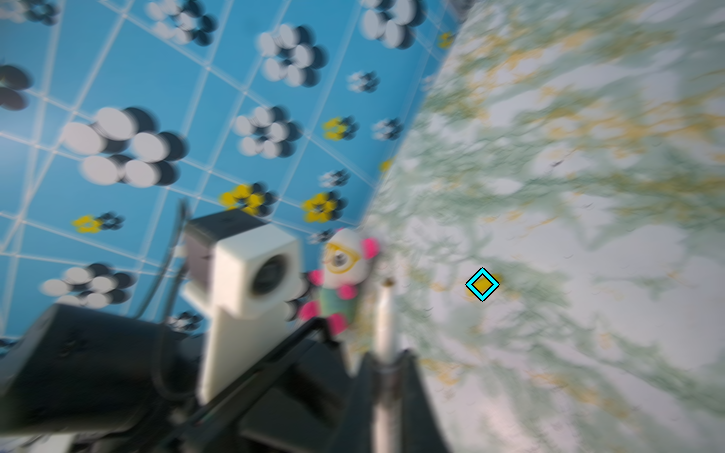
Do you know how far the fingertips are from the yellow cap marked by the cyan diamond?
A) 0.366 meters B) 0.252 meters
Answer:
B) 0.252 meters
